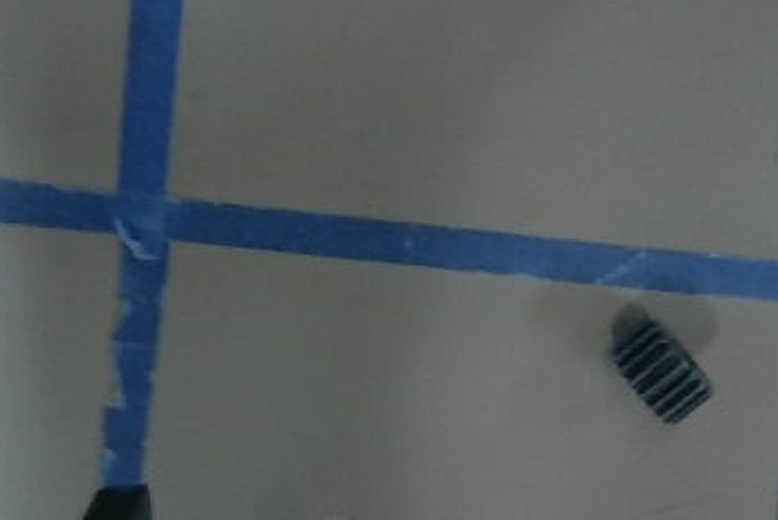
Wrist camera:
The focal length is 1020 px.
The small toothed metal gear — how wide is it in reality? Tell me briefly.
roughly 14 mm
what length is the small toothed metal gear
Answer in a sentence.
I'd say 23 mm.
